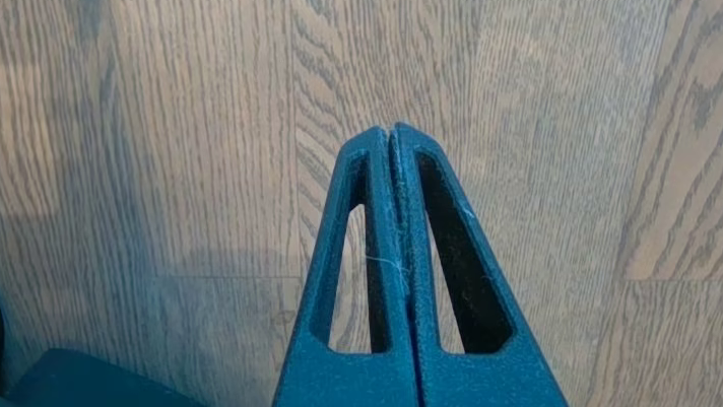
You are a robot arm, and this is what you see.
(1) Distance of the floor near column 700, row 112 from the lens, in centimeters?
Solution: In this image, the depth of the floor near column 700, row 112 is roughly 46.3 centimetres.
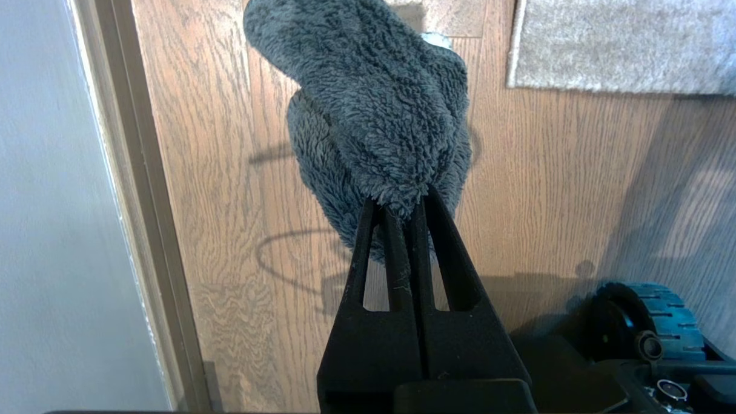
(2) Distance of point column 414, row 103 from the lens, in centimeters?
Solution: In this image, the depth of point column 414, row 103 is roughly 11.9 centimetres.
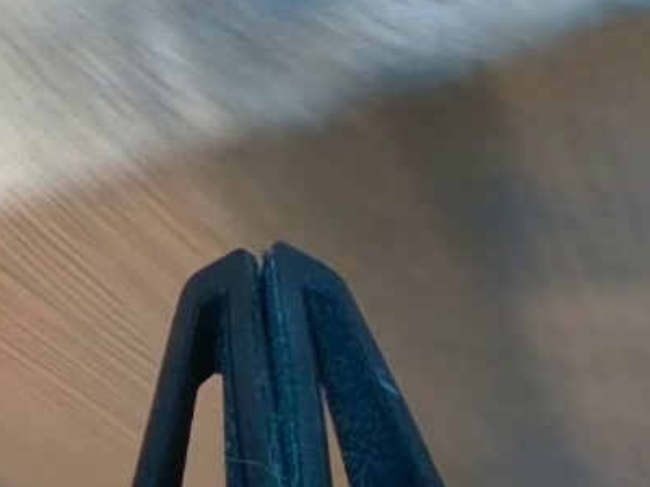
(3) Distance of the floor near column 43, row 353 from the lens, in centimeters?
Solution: In this image, the depth of the floor near column 43, row 353 is roughly 38.2 centimetres.
